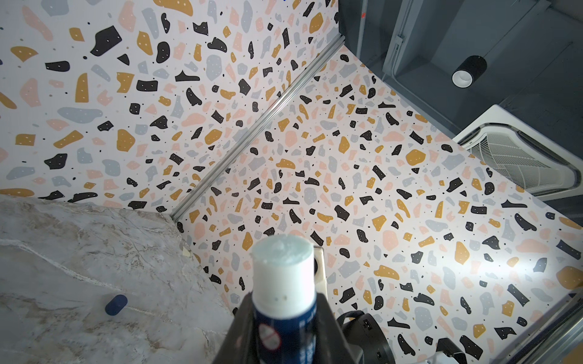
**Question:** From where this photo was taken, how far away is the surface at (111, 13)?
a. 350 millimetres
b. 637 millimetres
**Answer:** a.

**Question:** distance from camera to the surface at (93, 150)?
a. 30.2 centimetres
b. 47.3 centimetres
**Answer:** b.

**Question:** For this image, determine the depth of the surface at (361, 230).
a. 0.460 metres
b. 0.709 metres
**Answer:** b.

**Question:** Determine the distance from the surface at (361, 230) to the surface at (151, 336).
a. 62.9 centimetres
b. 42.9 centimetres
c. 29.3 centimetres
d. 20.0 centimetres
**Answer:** a.

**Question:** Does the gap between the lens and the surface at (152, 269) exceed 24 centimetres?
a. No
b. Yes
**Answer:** b.

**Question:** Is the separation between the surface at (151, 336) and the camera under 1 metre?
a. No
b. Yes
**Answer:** b.

